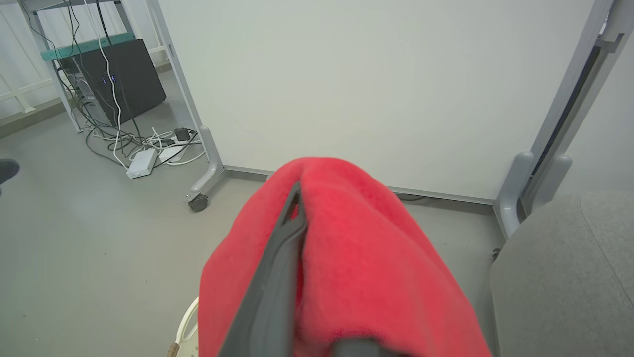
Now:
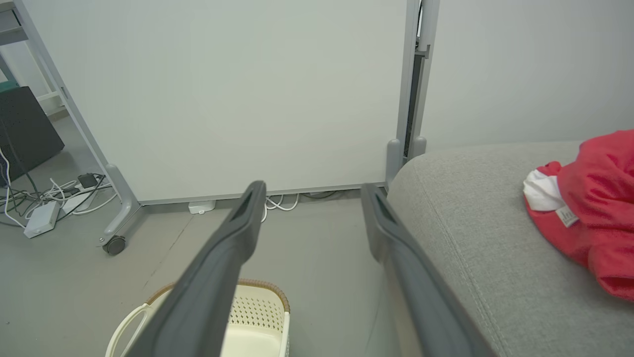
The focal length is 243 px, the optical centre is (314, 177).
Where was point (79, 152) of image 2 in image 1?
[178, 105]
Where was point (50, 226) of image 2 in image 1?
[148, 171]
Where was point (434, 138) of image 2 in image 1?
[584, 158]
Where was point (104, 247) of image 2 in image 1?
[189, 203]
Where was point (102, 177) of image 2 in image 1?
[194, 133]
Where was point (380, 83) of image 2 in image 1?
[531, 77]
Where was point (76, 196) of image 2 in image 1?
[171, 147]
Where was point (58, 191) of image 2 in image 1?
[157, 140]
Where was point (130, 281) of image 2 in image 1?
[206, 242]
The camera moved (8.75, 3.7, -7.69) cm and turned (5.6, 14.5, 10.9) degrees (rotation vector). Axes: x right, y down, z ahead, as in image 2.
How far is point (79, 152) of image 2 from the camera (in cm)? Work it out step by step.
In image 1: (178, 105)
Lens distortion: too large to triangulate
Depth by eye ≈ 165.5 cm
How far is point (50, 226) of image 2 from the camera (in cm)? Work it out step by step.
In image 1: (148, 171)
Lens distortion: too large to triangulate
Depth by eye ≈ 92.9 cm
